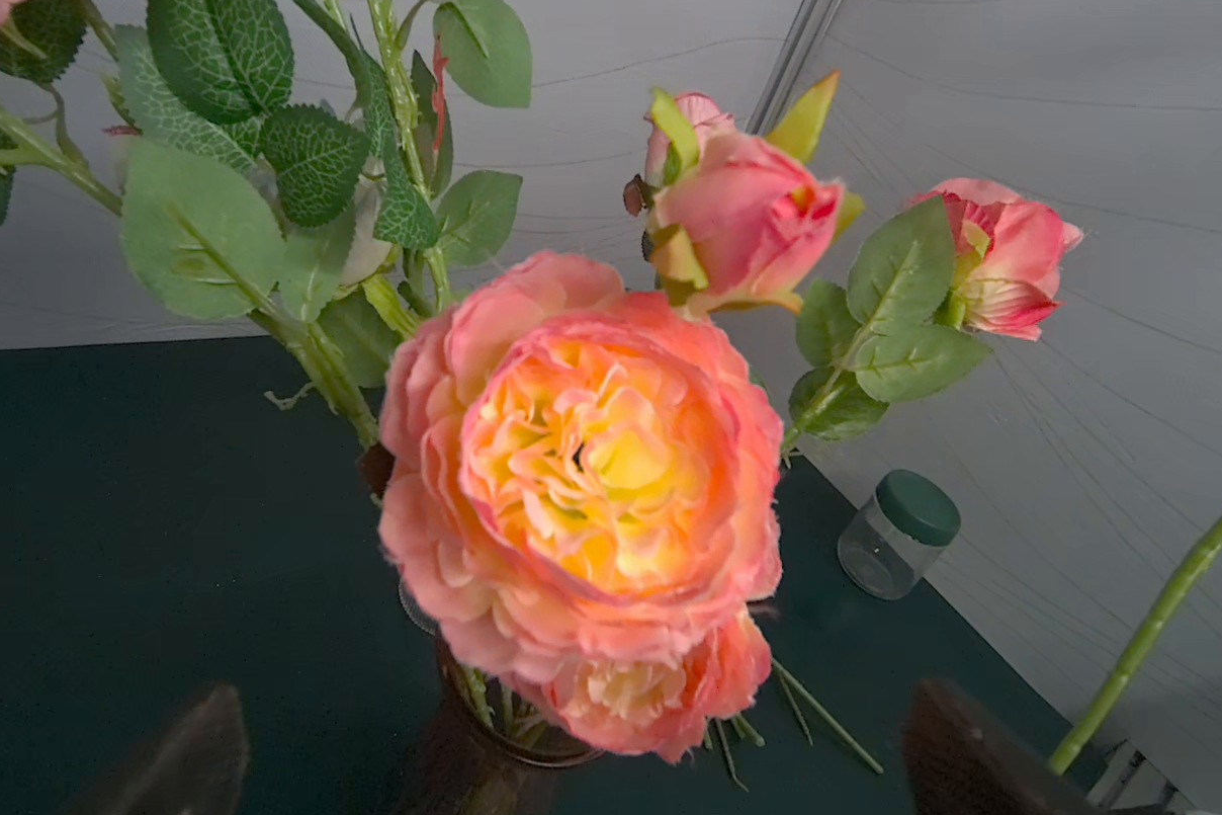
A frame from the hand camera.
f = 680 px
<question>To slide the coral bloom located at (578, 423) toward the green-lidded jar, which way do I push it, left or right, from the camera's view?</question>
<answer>right</answer>
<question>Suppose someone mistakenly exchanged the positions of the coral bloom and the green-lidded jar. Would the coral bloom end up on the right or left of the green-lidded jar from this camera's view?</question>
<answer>right</answer>
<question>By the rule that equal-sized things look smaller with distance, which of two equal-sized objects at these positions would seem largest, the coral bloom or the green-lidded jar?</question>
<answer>the coral bloom</answer>
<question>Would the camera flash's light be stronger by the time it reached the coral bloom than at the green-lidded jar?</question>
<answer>yes</answer>
